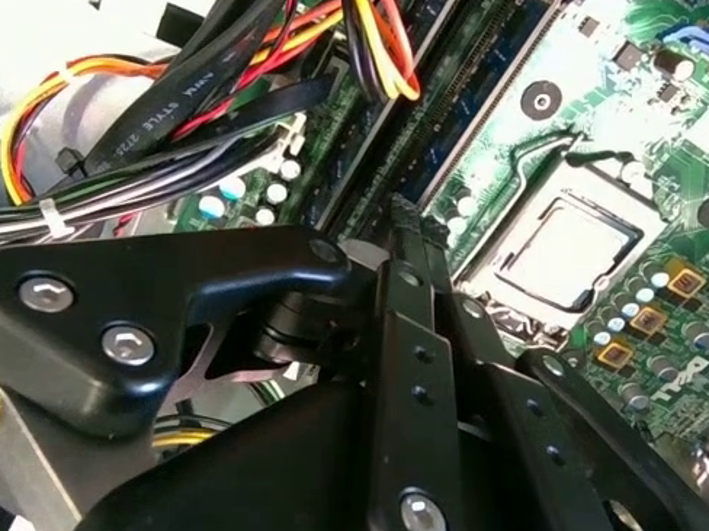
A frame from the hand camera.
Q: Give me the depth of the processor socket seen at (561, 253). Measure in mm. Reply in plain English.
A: Relative to the camera, the processor socket seen at (561, 253) sits at a depth of 190 millimeters.
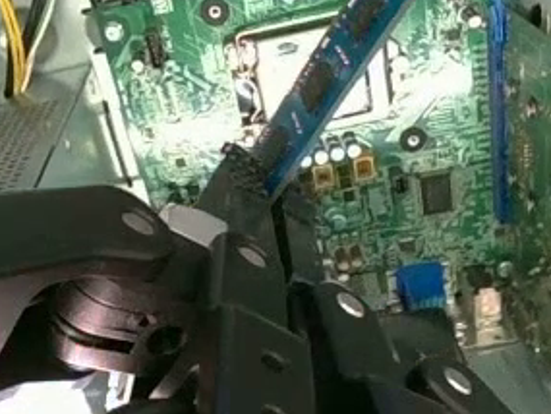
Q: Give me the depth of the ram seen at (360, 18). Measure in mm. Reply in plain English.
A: Relative to the camera, the ram seen at (360, 18) sits at a depth of 158 millimeters.
